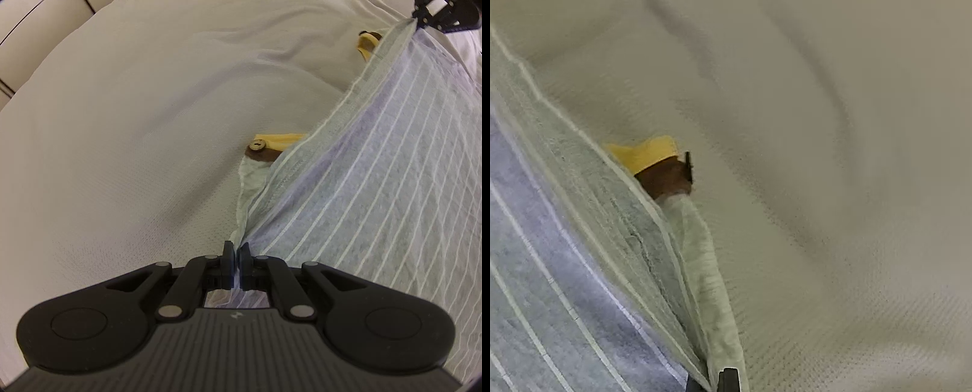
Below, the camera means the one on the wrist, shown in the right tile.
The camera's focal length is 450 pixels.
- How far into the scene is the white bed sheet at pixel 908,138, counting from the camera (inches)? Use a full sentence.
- The range from the camera to the white bed sheet at pixel 908,138 is 10.3 in.
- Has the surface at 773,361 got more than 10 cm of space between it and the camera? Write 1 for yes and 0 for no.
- 1
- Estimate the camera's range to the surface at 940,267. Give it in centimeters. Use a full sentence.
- The distance between the lens and the surface at 940,267 is 22.4 cm.
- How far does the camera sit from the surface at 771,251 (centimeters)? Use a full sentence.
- The estimated depth of the surface at 771,251 from the camera is 20.9 cm.
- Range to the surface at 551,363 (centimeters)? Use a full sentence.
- In this image, the depth of the surface at 551,363 is roughly 14.3 cm.
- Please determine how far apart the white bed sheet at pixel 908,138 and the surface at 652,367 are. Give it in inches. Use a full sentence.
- In the real scene, the white bed sheet at pixel 908,138 and the surface at 652,367 are separated by 7.8 in, point to point.
